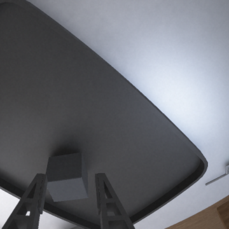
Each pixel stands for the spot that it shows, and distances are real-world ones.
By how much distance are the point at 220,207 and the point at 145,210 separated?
1.74 metres

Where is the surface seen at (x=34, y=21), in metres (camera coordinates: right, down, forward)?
(-0.056, -0.068, 0.129)

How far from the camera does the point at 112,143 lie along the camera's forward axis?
0.19 meters

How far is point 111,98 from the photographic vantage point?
167 mm

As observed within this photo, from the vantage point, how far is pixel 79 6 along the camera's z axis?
132mm

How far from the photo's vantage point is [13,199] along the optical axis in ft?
0.71

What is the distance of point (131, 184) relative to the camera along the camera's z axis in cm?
22.1

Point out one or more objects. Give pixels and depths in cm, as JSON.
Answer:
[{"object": "block", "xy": [67, 177], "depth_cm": 16.0}, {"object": "tray", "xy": [57, 111], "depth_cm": 16.5}]

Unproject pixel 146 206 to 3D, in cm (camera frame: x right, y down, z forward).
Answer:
(4.5, 12.0, 24.7)

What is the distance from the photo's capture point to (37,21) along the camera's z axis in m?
0.13

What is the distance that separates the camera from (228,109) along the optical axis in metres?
0.20

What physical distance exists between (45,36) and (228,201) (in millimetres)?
1961

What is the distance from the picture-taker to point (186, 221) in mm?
1569

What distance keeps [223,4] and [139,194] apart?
220mm
